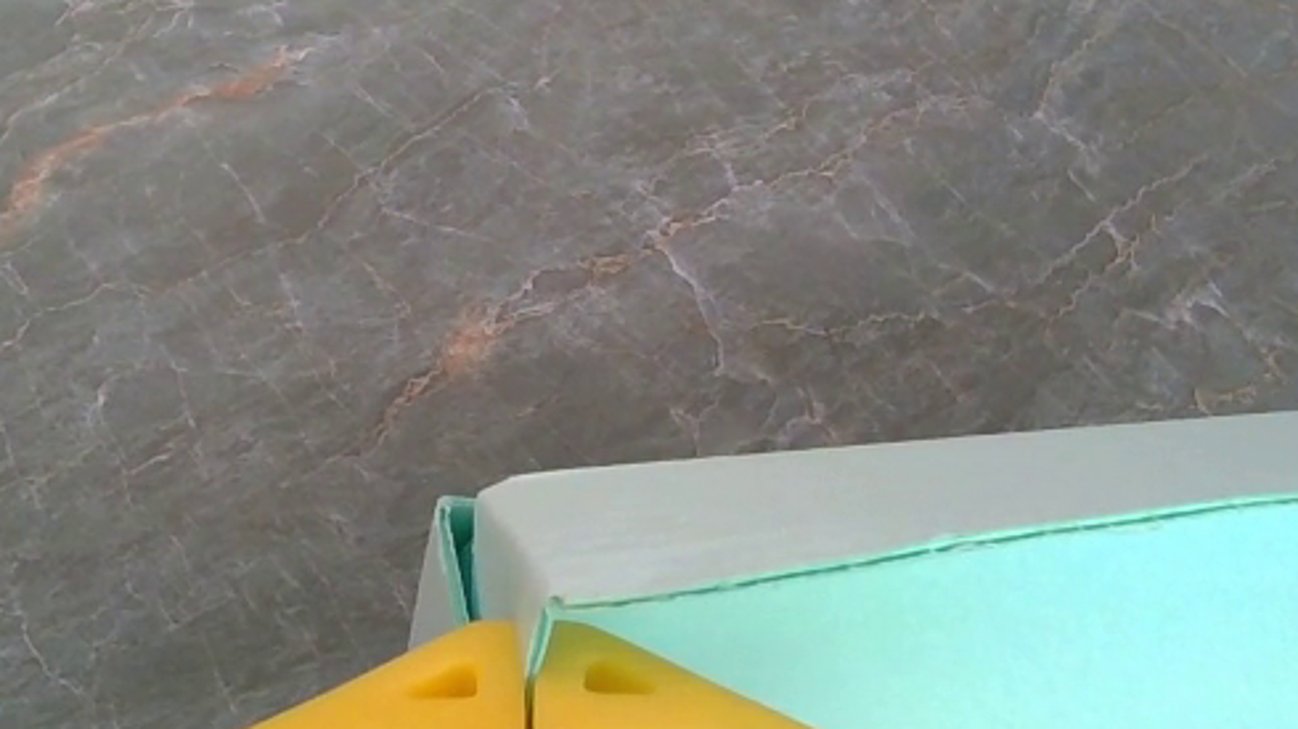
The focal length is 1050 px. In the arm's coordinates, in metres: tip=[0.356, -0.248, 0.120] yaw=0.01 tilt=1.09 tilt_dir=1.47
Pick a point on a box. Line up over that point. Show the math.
Box: pixel (952, 656)
Spot straight below the gripper: (527, 685)
Offset right in the picture ≈ 0.042 m
Offset up in the picture ≈ 0.005 m
Picture right, in the arm's axes = (cos(yaw), sin(yaw)) = (cos(0.01), sin(0.01)) = (1.000, 0.010)
Picture up, in the arm's axes = (-sin(yaw), cos(yaw)) = (-0.010, 1.000)
Move = offset right × picture right + offset up × picture up = 0.042 × (1.000, 0.010) + 0.005 × (-0.010, 1.000) = (0.042, 0.005) m
New position = tip + move = (0.356, -0.248) + (0.042, 0.005) = (0.398, -0.243) m
Distance to move = √(0.042² + 0.005²) = 0.042 m
Lined up before the move (within 0.02 m)? 0.042 ≥ 0.02, so no
